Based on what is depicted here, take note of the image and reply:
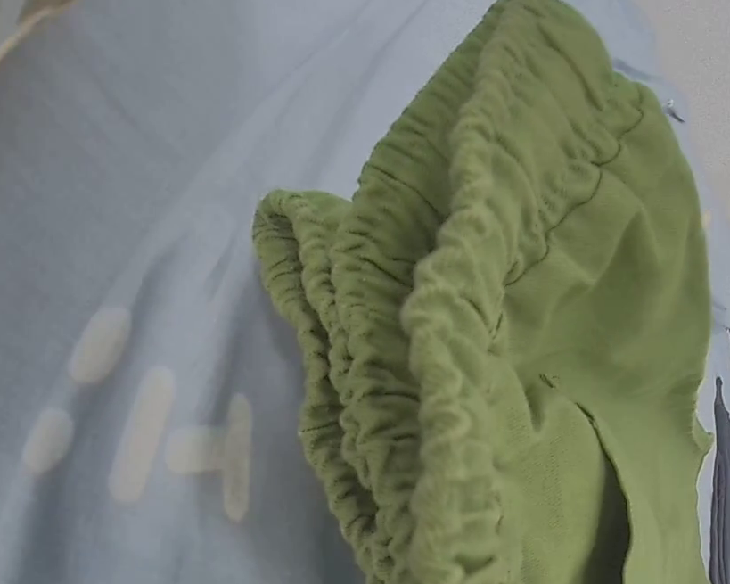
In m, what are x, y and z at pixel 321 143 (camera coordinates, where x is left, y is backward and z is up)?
(0.015, -0.155, 0.049)

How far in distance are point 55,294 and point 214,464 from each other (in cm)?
4.9

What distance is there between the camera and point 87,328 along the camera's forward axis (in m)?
0.089

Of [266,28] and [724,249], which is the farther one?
[724,249]

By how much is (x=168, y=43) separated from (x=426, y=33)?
6.11 inches

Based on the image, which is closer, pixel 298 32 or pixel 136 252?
pixel 136 252

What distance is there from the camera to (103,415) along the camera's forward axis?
0.085m

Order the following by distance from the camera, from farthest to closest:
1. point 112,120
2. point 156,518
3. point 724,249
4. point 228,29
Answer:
point 724,249, point 228,29, point 112,120, point 156,518

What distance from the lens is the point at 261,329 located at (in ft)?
0.386

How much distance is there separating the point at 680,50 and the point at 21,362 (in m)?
1.740

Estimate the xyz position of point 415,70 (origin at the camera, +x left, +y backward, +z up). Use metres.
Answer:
(-0.021, -0.216, 0.105)

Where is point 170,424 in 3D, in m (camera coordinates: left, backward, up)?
(0.042, -0.094, -0.026)

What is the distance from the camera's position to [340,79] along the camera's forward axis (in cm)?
17.3

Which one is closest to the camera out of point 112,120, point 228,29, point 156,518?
point 156,518

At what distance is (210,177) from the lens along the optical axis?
121 mm

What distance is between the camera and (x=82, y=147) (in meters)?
0.101

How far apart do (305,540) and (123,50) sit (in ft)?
0.443

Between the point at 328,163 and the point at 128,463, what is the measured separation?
0.351 ft

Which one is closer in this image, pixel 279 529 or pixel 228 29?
pixel 279 529

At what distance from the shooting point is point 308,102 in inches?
6.17

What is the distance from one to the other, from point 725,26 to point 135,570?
5.799 ft

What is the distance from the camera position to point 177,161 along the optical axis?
0.116 m

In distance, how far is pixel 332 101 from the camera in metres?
0.165
